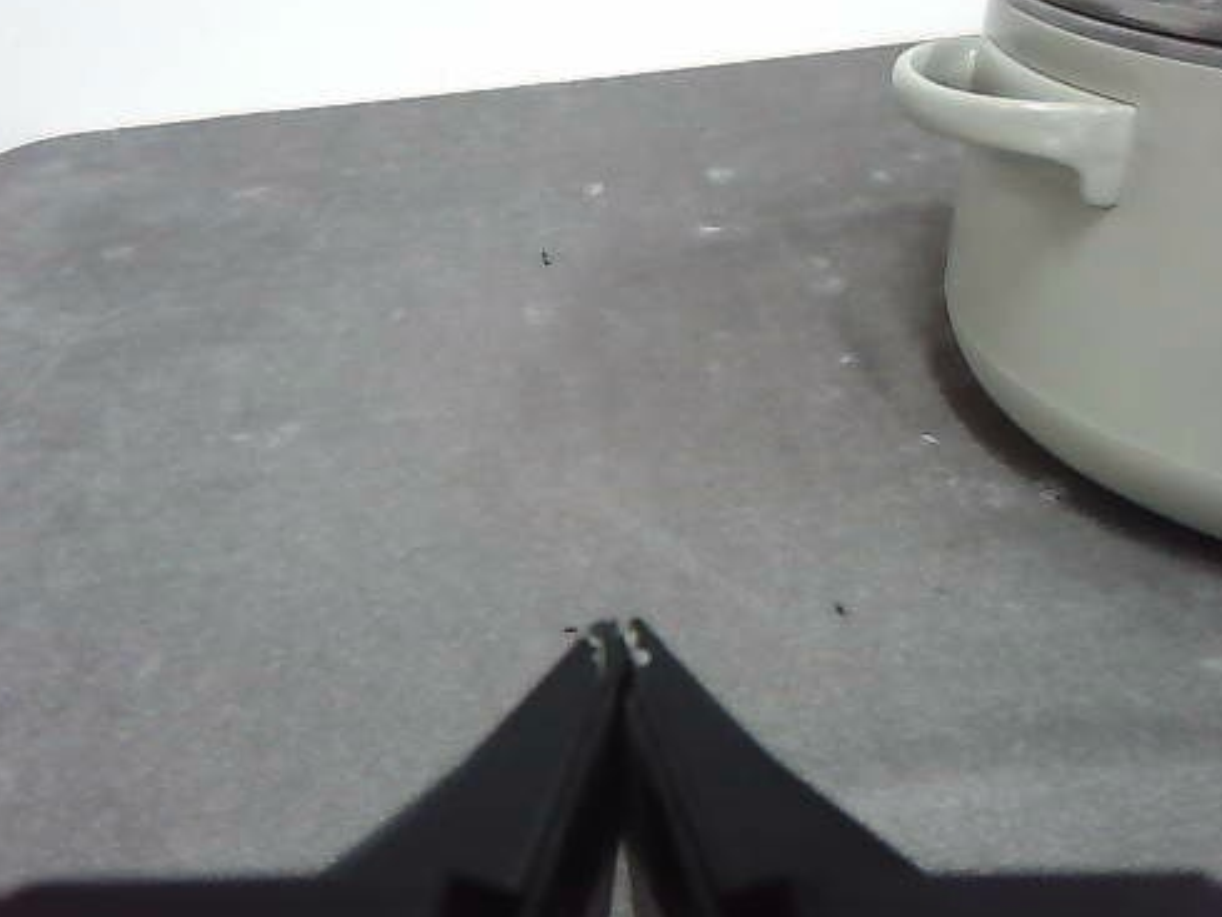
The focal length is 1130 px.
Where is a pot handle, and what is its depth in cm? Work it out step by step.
Position in the image: (1068, 126)
Endpoints: (899, 61), (1125, 161)
Apparent span = √((1125 - 899)² + (161 - 61)²) = 247 px
Actual span ≈ 6.2 cm
Distance = focal length · actual span / apparent span = 1130 · 6.2 / 247 = 28.4 cm
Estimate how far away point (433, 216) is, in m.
0.571
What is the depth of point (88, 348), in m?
0.477
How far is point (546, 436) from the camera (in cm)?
39.0
